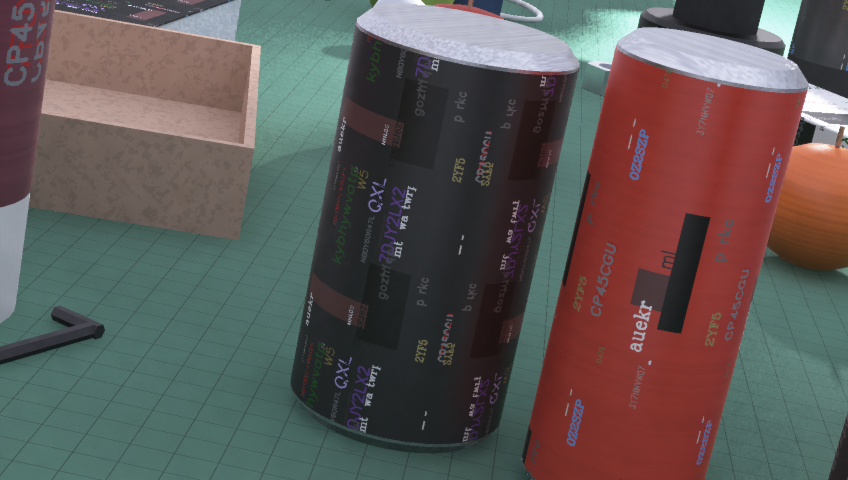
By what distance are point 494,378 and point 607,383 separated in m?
0.047

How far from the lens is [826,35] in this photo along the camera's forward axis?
1.130m

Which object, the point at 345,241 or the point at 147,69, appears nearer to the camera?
the point at 345,241

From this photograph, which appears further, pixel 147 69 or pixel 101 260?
pixel 147 69

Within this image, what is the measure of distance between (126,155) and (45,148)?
30mm

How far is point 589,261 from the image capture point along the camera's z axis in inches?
18.08

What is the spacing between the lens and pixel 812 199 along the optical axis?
2.454 feet

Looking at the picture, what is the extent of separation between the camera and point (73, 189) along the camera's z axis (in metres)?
0.642

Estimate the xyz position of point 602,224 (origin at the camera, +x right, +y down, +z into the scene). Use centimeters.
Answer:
(4.8, -0.4, 45.5)

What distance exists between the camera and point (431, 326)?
47.7 cm

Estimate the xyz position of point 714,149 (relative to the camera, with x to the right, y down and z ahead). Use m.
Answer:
(0.076, -0.024, 0.437)

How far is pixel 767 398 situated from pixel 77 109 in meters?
0.361

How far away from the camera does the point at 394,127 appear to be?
0.465m

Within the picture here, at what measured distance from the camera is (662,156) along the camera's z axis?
44.0 cm

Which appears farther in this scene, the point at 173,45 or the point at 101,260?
the point at 173,45

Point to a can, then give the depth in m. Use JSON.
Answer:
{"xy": [663, 257], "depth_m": 0.446}

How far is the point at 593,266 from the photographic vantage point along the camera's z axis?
45.8 centimetres

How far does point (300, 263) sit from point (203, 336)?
0.098 meters
